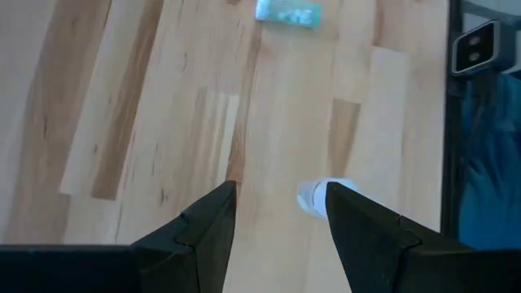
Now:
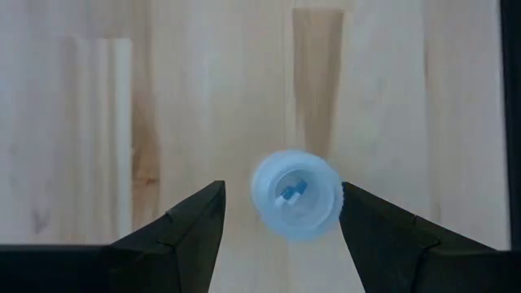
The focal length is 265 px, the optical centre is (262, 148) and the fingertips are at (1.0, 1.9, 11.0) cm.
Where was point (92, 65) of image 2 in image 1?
[214, 107]
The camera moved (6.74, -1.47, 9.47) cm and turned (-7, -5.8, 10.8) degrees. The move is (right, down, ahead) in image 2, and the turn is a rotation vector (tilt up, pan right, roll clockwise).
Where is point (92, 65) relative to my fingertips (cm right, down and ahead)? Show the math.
Same point in image 1: (214, 107)
Lens distortion: small
Corrected for the turn = (214, 107) rotated by (7, 5.8, -10.8) degrees = (230, 81)
Parallax in x = 230 - 92 = 138 px
Pixels from centre = 230 - 262 = -32 px
Depth = (focal length · move right - pixels from centre · move ahead) / parallax = (265 · 6.74 - (-32) · 9.47) / 138 = (1786.1 - (-303.04)) / 138 = 2089.14 / 138 = 15.1 cm
Right of the camera = (x - centre x) · depth / focal length = (92 - 262) · 15.1 / 265 = -9.7 cm
Down from the camera = (y - centre y) · depth / focal length = (65 - 148) · 15.1 / 265 = -4.7 cm
Offset = (right, down, depth) - fingertips = (-9.7, -4.7, 15.1) - (1.0, 1.9, 11.0) = (-10.7, -6.6, 4.1) cm
Would closing now pinch that exact spot? no
